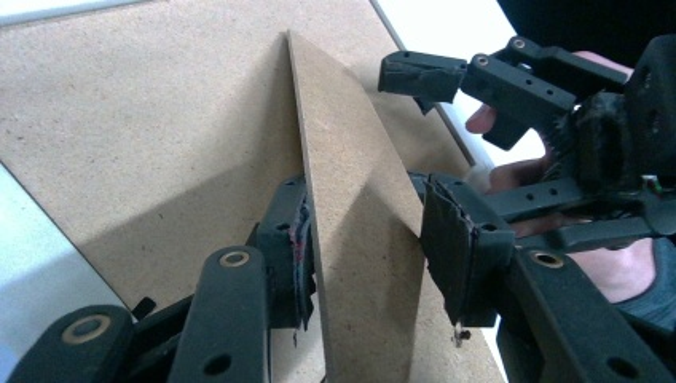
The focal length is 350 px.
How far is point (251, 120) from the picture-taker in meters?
0.164

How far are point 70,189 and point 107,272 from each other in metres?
0.030

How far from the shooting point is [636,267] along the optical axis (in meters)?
0.187

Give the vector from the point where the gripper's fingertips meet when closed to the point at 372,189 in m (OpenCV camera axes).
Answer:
(0.002, -0.008, 0.004)

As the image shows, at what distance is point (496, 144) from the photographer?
0.687 ft

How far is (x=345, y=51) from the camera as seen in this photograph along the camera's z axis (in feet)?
0.718

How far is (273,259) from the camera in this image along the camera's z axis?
0.074 m

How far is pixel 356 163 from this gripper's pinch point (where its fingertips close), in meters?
0.021

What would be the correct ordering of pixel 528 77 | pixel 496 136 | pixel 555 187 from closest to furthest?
pixel 555 187 → pixel 528 77 → pixel 496 136

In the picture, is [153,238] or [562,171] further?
[562,171]

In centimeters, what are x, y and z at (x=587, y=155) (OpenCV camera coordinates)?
(11.0, -1.6, 15.2)

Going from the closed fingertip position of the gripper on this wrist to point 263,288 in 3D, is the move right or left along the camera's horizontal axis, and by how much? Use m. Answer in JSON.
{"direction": "left", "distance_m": 0.023}

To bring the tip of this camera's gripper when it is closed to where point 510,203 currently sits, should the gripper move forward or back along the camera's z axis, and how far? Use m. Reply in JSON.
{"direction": "forward", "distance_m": 0.032}

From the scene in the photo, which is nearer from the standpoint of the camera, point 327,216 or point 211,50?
point 327,216

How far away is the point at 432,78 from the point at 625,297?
0.553 feet

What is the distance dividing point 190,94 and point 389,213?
0.100 meters

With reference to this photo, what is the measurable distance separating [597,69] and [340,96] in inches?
5.22

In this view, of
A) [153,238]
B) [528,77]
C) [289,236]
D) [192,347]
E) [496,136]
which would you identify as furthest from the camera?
[496,136]

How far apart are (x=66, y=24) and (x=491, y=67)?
0.596ft

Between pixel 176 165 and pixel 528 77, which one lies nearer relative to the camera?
pixel 176 165

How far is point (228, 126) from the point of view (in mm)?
155

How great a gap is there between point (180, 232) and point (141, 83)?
61 millimetres

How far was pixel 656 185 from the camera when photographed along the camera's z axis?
138 mm

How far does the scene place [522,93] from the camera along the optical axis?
168 millimetres

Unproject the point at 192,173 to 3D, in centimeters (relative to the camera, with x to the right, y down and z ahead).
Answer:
(-5.9, -0.8, 14.0)

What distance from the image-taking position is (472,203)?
0.085m

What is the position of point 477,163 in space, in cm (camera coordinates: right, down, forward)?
(11.1, -2.3, 27.5)
